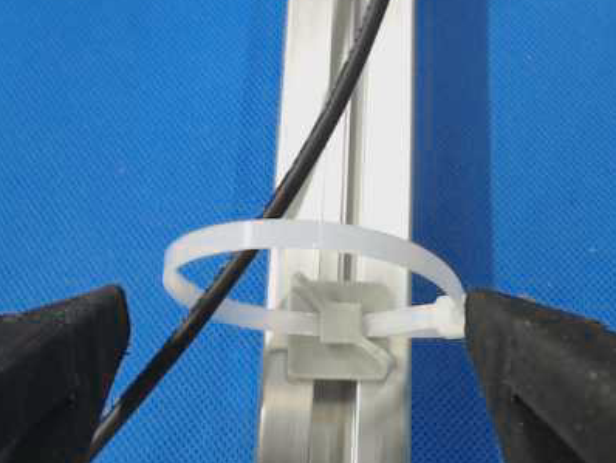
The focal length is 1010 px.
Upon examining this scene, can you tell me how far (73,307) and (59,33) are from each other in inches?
5.66

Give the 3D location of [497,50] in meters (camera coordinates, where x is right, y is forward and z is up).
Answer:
(0.050, 0.266, 0.048)

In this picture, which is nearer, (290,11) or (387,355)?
(387,355)

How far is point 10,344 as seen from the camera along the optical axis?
0.117 m

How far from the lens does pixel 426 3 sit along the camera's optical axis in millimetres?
272

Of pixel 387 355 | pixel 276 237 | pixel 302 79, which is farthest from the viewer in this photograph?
pixel 302 79

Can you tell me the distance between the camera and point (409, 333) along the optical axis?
192 millimetres

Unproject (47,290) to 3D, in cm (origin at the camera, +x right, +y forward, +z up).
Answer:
(-6.0, 23.2, -1.4)

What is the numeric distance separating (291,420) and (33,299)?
7.6 centimetres

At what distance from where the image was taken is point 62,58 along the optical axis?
0.260 meters

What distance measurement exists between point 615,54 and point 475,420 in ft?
0.356

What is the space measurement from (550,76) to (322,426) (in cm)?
12.1

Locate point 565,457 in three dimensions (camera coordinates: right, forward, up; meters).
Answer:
(0.033, 0.127, -0.029)

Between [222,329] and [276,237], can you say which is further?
[222,329]

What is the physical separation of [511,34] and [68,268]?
0.130 meters

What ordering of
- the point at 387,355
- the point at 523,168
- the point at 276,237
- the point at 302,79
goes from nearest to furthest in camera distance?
1. the point at 276,237
2. the point at 387,355
3. the point at 302,79
4. the point at 523,168

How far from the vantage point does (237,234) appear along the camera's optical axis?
0.151m

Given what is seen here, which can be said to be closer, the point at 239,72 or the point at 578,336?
the point at 578,336

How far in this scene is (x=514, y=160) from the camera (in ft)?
0.825

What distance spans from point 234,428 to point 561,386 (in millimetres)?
117

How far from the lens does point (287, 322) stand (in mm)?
190

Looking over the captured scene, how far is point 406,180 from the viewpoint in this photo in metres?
0.211

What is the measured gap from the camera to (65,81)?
0.257m
